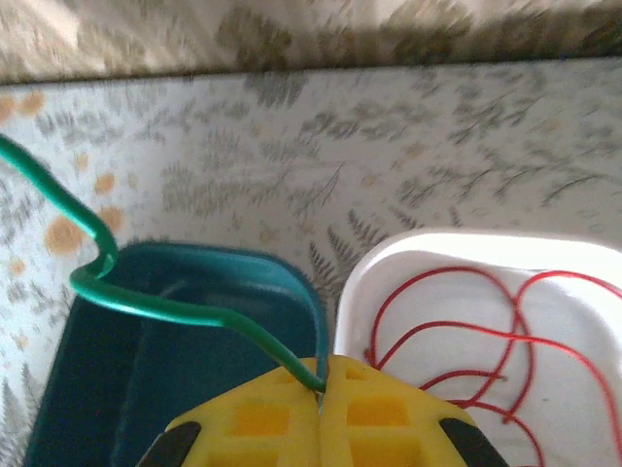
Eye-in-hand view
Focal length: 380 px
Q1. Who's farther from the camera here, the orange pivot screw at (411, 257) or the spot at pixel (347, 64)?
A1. This photo doesn't show any orange pivot screw.

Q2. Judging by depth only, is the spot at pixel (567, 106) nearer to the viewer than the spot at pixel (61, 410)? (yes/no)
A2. No.

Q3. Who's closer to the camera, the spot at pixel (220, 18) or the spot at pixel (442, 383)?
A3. The spot at pixel (442, 383).

